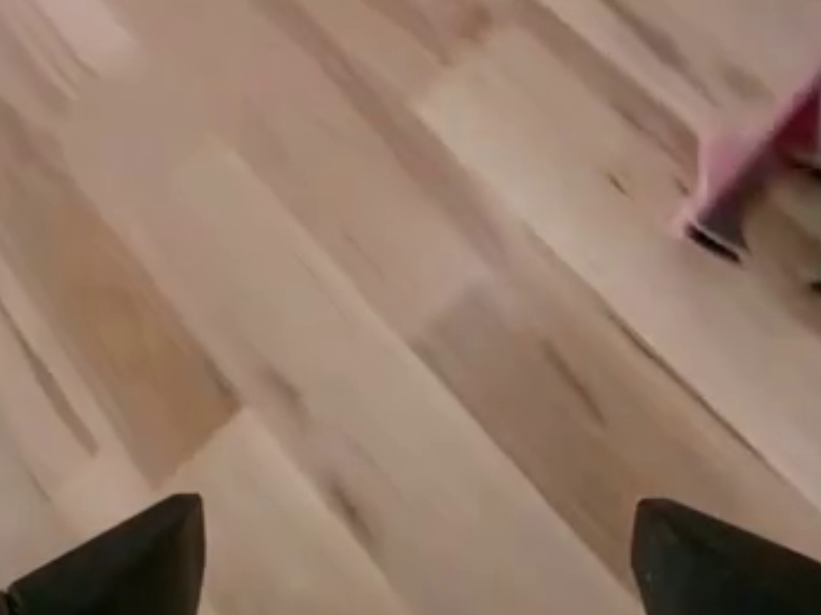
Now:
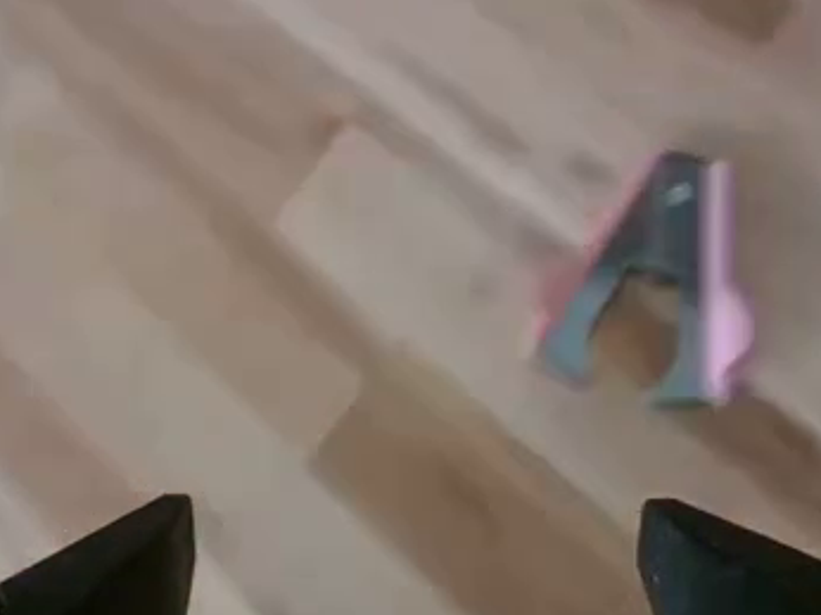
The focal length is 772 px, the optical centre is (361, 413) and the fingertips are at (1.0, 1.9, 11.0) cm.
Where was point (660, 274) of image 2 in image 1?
out of view
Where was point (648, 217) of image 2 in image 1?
[816, 116]
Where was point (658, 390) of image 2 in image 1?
[813, 272]
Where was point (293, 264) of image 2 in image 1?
[426, 145]
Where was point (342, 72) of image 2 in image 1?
out of view
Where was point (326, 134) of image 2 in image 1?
[481, 27]
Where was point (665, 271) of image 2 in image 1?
out of view
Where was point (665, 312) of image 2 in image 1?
out of view
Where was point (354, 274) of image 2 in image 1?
[489, 158]
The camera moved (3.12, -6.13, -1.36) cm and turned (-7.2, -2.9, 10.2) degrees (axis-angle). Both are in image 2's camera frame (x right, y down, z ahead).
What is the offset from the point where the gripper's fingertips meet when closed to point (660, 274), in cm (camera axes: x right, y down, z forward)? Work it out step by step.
Match in image 1: out of view, so can't triangulate
Estimated depth ≈ 16.7 cm
Right of the camera = (x - centre x) * depth / focal length = (660 - 361) * 16.7 / 772 = 6.5 cm
Down from the camera = (y - centre y) * depth / focal length = (274 - 413) * 16.7 / 772 = -3.0 cm
From the fingertips = (right, down, depth) - fingertips = (6.5, -3.0, 16.7) - (1.0, 1.9, 11.0) = (5.5, -4.9, 5.7) cm
Between the fingers? no
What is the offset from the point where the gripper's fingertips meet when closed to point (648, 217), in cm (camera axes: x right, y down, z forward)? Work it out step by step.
Match in image 1: (816, 116)
Lens distortion: small
With the camera's turn undone = (816, 116) rotated by (7.2, 2.9, -10.2) degrees = (828, -103)
Parallax in y = -103 - 217 = -320 px
Pixels from centre = -103 - 413 = -516 px
Depth = (focal length * move down - pixels from centre * move ahead) / parallax = (772 * (-6.13) - (-516) * (-1.36)) / (-320) = (-4732.36 - 701.76) / (-320) = -5434.12 / (-320) = 17.0 cm
Right of the camera = (x - centre x) * depth / focal length = (648 - 361) * 17.0 / 772 = 6.3 cm
Down from the camera = (y - centre y) * depth / focal length = (217 - 413) * 17.0 / 772 = -4.3 cm
From the fingertips = (right, down, depth) - fingertips = (6.3, -4.3, 17.0) - (1.0, 1.9, 11.0) = (5.3, -6.2, 6.0) cm
Between the fingers? no
